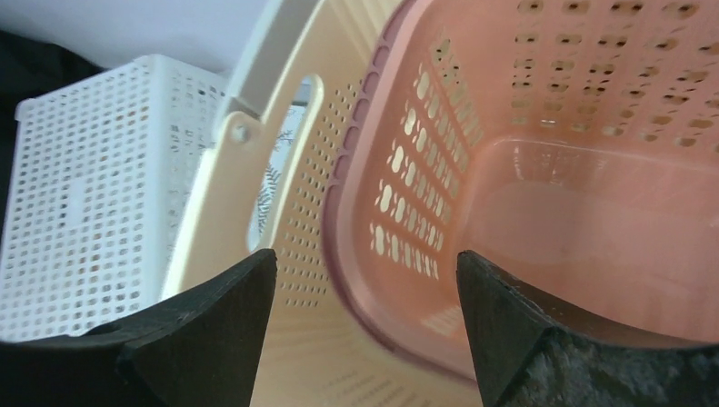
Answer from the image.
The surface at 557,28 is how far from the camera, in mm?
214 mm
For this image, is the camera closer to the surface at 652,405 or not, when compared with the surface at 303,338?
Yes
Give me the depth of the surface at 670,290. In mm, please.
277 mm
